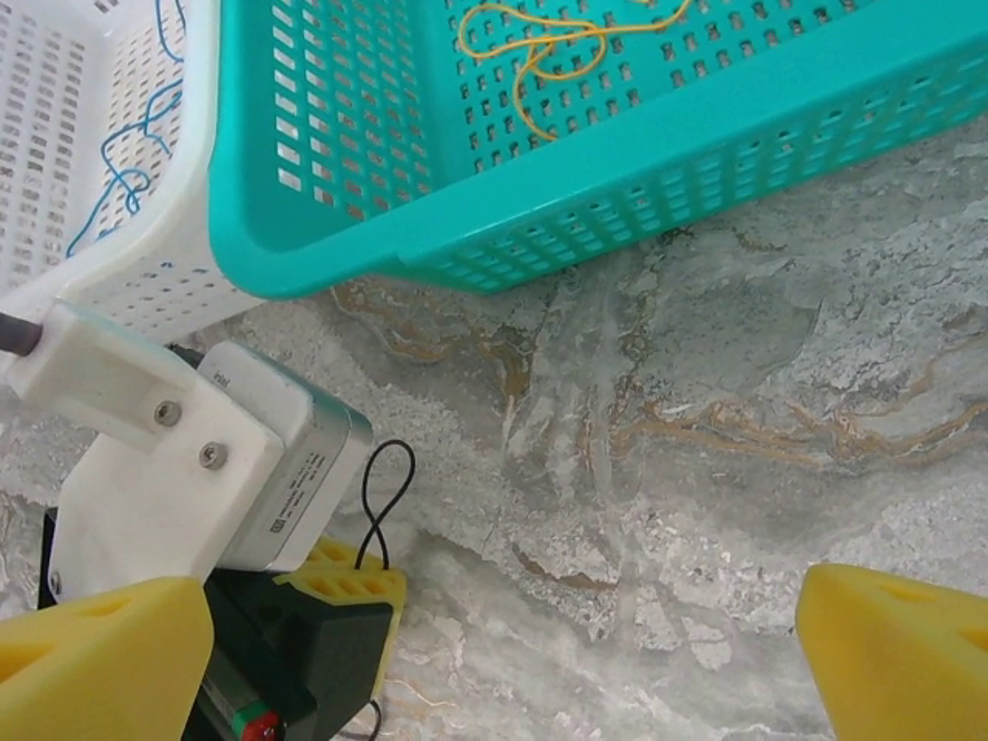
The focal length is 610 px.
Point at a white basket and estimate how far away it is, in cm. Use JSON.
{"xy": [84, 62], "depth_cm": 42.1}
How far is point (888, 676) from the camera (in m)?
0.074
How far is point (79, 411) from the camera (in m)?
0.124
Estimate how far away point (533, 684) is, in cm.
20.6
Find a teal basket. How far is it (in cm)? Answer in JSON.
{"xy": [375, 153], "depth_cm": 23.7}
